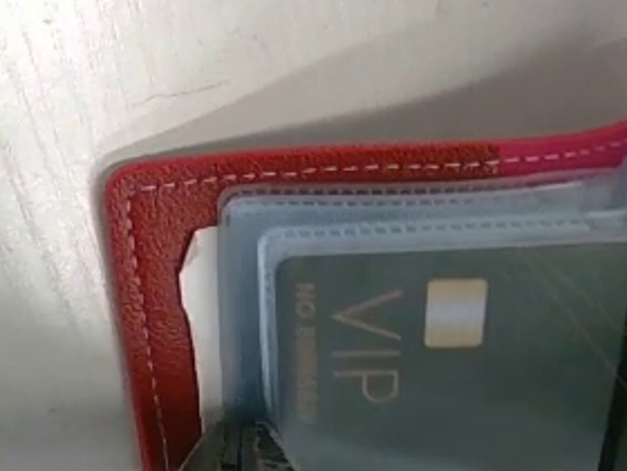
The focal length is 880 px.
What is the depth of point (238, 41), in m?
0.13
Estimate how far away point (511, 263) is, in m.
0.13
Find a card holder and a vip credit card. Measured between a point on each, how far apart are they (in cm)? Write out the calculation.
Card holder: at (157, 200), depth ≈ 12.6 cm
Vip credit card: at (446, 375), depth ≈ 13.6 cm
Gap across the image ≈ 5.0 cm
Depth gap = 13.6 − 12.6 = 1.0 cm
Straight-line distance = √(gap across the image² + depth gap²) = √(5.0² + 1.0²) = 5.1 cm
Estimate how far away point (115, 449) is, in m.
0.14
